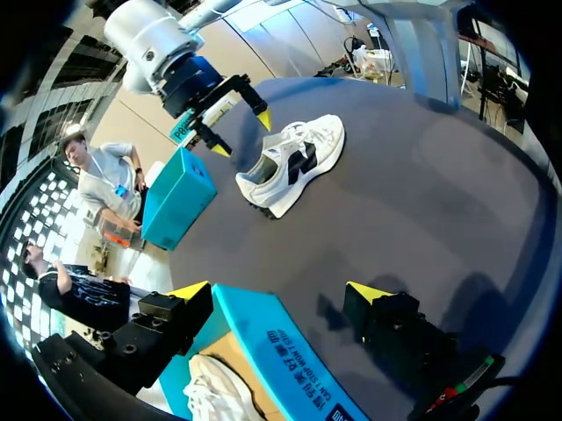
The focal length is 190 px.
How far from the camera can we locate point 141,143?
6.315 ft

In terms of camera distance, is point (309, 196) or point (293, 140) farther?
point (309, 196)

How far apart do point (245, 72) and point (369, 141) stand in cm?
219.8

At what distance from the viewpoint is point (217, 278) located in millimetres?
435

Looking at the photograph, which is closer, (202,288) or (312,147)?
(202,288)

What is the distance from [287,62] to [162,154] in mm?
2137

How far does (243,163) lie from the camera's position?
598 millimetres

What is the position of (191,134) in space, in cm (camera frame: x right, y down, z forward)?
(-89.8, -82.5, 163.0)

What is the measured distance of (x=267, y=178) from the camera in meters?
0.41

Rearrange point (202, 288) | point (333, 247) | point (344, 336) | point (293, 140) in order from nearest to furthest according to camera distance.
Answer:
point (202, 288) → point (344, 336) → point (333, 247) → point (293, 140)

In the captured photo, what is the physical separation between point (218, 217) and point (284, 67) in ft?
7.63

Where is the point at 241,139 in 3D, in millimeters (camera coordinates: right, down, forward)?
(-156, -306, 703)

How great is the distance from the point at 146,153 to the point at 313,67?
2684 mm

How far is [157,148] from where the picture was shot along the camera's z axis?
2092 mm

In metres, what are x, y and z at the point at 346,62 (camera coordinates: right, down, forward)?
(0.975, -2.216, 1.888)

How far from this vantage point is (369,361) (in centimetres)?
19.0

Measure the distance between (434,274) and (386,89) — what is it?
1.730 ft

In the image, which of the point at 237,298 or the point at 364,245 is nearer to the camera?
the point at 237,298

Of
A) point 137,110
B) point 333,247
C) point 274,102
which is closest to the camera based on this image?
point 333,247

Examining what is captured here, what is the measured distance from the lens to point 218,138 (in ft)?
0.98

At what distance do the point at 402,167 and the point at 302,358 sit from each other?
1.236 feet

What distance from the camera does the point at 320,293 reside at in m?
0.29

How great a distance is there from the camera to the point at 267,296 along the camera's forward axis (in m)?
0.30
